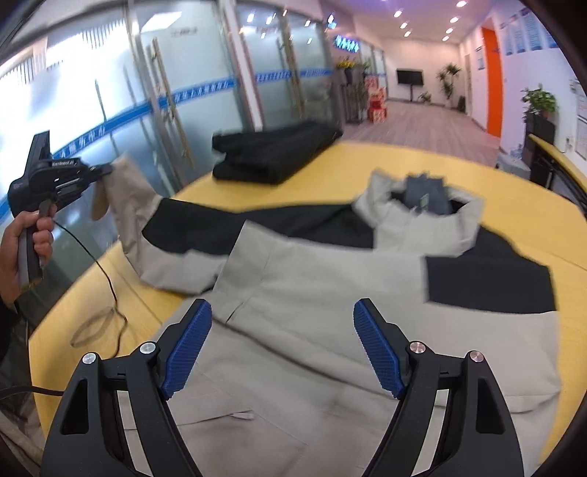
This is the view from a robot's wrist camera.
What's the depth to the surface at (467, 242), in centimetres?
24.3 centimetres
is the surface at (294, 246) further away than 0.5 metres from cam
No
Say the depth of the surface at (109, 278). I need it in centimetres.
38.5 centimetres
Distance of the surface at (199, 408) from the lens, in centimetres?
17.7 centimetres
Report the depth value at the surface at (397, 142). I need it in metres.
2.783 metres
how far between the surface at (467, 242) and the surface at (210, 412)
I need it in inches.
15.0 inches
